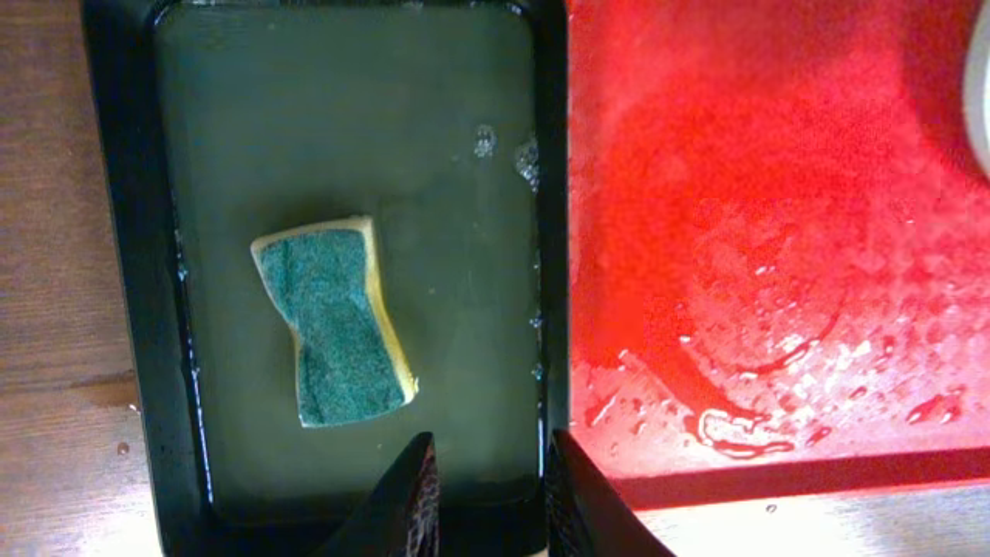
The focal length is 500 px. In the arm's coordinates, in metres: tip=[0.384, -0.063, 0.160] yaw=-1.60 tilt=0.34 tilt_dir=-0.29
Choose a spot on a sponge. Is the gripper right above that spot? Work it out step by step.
Sponge: at (314, 260)
Spot straight below the gripper: (465, 305)
Error right in the image ≈ -0.068 m
Error up in the image ≈ 0.025 m
Image right, in the arm's axes = (cos(yaw), sin(yaw)) = (cos(-1.60), sin(-1.60)) = (-0.029, -1.000)
Image up, in the arm's axes = (-sin(yaw), cos(yaw)) = (1.000, -0.029)
Move = error right × image right + error up × image up = -0.068 × (-0.029, -1.000) + 0.025 × (1.000, -0.029) = (0.027, 0.067) m
New position = tip + move = (0.384, -0.063) + (0.027, 0.067) = (0.411, 0.004) m
Distance to move = √(0.027² + 0.067²) = 0.072 m
Lined up (within 0.02 m)? 0.072 ≥ 0.02, so no
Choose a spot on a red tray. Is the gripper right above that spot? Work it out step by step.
Red tray: at (781, 187)
Spot straight below the gripper: (465, 305)
Error right in the image ≈ 0.169 m
Error up in the image ≈ 0.062 m
Image right, in the arm's axes = (cos(yaw), sin(yaw)) = (cos(-1.60), sin(-1.60)) = (-0.029, -1.000)
Image up, in the arm's axes = (-sin(yaw), cos(yaw)) = (1.000, -0.029)
Move = error right × image right + error up × image up = 0.169 × (-0.029, -1.000) + 0.062 × (1.000, -0.029) = (0.057, -0.171) m
New position = tip + move = (0.384, -0.063) + (0.057, -0.171) = (0.441, -0.234) m
Distance to move = √(0.057² + (-0.171)²) = 0.180 m
Lined up (within 0.02 m)? 0.180 ≥ 0.02, so no
